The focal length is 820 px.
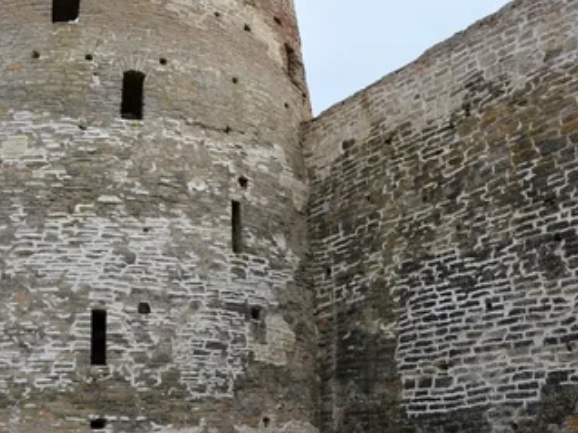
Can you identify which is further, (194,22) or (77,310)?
(194,22)

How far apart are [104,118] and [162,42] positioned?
168 cm

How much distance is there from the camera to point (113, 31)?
12.5 metres

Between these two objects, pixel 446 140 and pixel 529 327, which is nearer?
pixel 529 327

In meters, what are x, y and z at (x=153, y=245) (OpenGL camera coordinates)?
(-1.88, -0.40, -11.33)

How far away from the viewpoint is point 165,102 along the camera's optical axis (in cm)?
1229

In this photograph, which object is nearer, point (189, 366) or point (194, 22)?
point (189, 366)

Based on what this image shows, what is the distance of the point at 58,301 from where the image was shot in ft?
35.1

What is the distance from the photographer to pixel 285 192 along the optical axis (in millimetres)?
13174

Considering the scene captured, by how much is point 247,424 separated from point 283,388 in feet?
2.75

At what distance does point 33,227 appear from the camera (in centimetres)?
1105

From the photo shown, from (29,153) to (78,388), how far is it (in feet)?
11.2

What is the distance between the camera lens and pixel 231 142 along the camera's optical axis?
12.7 m

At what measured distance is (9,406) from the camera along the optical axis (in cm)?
1017

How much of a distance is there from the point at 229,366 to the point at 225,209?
2353 millimetres

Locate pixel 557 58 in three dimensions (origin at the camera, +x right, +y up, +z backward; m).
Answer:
(3.40, 2.00, -10.32)

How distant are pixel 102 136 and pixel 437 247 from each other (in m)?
5.00

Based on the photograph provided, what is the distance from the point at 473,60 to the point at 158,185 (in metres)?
4.82

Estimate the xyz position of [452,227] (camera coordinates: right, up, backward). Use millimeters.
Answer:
(2183, -143, -10952)

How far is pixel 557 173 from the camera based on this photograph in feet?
32.3

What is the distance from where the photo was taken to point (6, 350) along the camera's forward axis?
10.4m
